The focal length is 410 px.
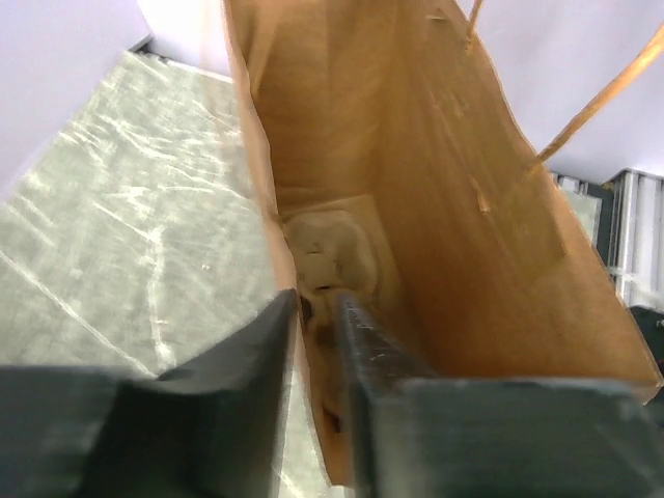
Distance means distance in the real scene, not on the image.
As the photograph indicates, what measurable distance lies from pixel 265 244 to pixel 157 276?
0.13 meters

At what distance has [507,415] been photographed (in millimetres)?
32

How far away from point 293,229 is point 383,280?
0.12 meters

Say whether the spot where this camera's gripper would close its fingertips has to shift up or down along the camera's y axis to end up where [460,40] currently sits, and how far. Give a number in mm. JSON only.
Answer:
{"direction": "up", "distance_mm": 128}

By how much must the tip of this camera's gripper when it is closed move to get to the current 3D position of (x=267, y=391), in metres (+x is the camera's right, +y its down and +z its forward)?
(-0.007, 0.010, -0.070)

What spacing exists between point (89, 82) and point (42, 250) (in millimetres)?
251

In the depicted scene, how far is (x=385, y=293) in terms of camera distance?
44.5 cm

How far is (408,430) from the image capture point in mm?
32

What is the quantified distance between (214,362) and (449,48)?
21.2cm

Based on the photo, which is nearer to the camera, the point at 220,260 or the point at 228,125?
the point at 220,260

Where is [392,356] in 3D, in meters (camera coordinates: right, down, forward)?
(0.013, 0.022, 0.086)

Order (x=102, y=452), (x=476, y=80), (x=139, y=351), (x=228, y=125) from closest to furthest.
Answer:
(x=102, y=452) < (x=476, y=80) < (x=139, y=351) < (x=228, y=125)

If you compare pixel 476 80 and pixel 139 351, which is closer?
pixel 476 80

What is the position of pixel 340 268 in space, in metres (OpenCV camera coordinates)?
(0.011, 0.019, 0.455)

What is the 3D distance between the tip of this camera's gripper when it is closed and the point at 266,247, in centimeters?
34.7

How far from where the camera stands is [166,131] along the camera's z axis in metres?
0.55

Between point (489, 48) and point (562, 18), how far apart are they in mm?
75

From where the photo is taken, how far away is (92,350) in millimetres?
437

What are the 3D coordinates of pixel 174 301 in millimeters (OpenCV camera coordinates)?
(-177, 56, 460)

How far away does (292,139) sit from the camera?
1.190 feet

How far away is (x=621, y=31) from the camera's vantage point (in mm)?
394

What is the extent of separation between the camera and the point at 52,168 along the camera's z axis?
1.708ft

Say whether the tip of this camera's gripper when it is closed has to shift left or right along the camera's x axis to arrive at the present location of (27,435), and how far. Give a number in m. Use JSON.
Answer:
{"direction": "left", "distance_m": 0.017}

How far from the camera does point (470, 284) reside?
0.27 m

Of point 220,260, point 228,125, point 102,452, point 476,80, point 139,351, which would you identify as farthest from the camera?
point 228,125

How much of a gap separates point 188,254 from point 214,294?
0.06 m

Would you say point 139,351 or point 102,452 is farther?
point 139,351
